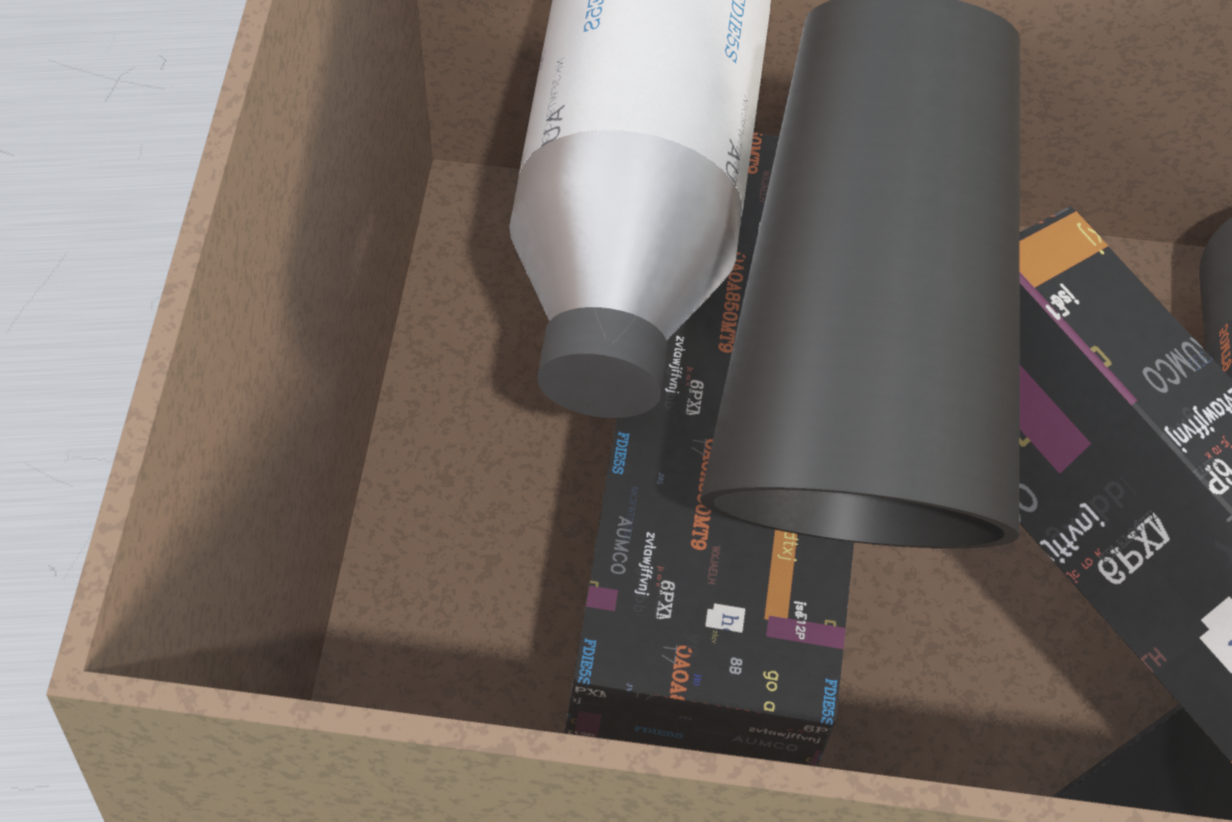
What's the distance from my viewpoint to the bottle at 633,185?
Roughly 57.7 cm.
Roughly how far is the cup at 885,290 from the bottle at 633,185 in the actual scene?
9.6 cm
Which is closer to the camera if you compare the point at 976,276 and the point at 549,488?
The point at 976,276 is nearer the lens.
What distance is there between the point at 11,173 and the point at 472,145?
14.9 cm or so.
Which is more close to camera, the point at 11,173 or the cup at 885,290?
Should be the cup at 885,290.
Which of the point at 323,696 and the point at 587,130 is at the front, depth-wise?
Pretty sure it's the point at 587,130.
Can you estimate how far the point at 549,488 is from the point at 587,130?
I get 16.0 cm.
